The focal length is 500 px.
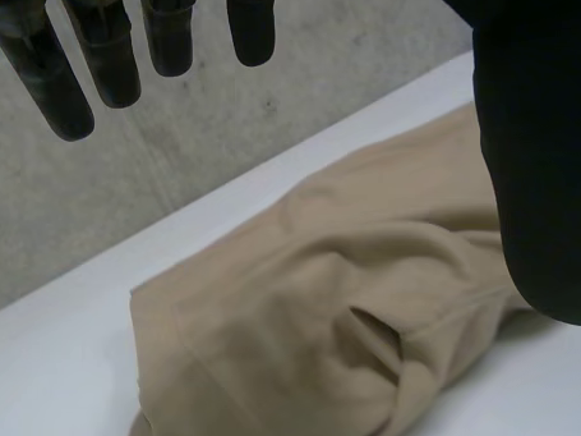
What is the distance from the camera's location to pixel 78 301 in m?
0.530

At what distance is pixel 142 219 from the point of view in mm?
705

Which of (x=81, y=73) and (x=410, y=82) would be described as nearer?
(x=81, y=73)

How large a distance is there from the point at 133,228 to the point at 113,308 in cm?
24.5

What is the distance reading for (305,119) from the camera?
0.827 meters

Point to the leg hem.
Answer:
(279, 385)

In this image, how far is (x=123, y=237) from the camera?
693mm

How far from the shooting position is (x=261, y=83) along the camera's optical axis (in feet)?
2.556

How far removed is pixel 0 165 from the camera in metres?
0.606

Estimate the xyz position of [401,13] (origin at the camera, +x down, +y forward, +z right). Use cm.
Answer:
(-35.6, 90.3, 19.3)

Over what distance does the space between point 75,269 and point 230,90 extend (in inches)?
13.36

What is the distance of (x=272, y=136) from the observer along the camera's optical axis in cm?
79.8

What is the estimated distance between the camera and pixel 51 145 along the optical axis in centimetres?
63.4

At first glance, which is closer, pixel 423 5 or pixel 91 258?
pixel 91 258

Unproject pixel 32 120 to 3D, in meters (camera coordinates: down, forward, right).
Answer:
(-0.122, 0.620, -0.324)

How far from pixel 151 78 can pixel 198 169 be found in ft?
0.463

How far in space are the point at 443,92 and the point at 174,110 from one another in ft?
1.275
